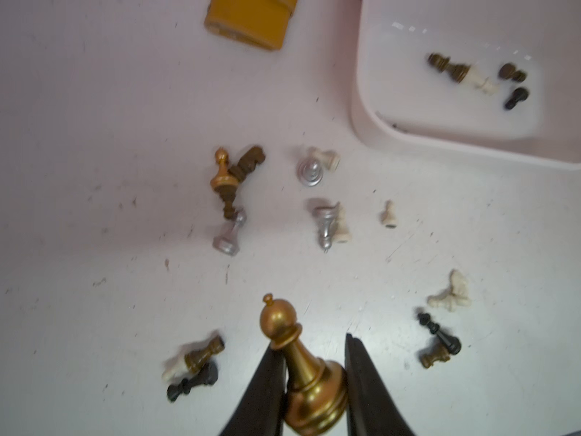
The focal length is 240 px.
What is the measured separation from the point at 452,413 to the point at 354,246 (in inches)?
7.37

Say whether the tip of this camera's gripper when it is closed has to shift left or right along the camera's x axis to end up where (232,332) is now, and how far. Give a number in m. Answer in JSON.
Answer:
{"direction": "left", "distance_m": 0.063}

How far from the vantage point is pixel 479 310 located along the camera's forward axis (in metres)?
0.243

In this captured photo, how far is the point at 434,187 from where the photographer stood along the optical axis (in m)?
0.251

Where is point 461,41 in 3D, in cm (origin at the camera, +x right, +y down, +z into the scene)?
(19.5, -18.8, 25.6)

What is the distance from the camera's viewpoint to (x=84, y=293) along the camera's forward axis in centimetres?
24.0

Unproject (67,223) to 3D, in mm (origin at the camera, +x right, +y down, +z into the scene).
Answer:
(-202, 4, 244)

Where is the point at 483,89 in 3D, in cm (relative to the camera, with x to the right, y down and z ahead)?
(22.1, -13.8, 25.5)

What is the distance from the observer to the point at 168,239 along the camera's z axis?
244 mm

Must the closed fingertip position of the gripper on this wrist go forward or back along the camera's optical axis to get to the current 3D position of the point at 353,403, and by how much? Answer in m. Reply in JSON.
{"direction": "back", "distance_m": 0.023}

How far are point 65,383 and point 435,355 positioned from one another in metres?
0.338

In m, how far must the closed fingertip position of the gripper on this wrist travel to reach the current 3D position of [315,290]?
0.148

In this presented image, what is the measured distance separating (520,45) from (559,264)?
0.779ft

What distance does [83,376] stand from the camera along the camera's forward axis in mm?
235

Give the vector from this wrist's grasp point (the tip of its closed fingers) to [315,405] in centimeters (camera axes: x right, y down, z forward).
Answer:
(-0.1, 0.7, -1.8)

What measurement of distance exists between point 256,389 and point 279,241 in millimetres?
177

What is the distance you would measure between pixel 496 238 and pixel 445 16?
229mm

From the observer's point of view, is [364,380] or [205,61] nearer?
[364,380]

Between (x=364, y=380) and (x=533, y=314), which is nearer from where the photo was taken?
(x=364, y=380)

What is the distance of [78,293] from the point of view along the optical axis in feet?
0.786

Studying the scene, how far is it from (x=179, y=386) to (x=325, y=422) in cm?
20.0

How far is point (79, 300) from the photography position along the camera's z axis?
0.239 m

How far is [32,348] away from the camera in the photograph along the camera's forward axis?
236 mm

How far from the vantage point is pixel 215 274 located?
9.52 inches
